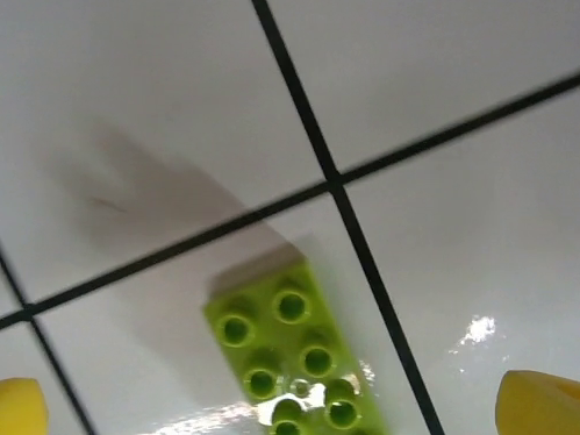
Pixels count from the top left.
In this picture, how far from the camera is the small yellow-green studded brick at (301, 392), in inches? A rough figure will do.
5 inches
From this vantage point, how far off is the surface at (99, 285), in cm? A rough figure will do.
13 centimetres
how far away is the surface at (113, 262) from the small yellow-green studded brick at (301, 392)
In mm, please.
65 millimetres
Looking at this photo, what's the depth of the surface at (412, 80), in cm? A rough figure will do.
12 centimetres
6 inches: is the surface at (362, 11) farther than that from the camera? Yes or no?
No
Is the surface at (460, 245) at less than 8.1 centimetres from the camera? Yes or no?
No
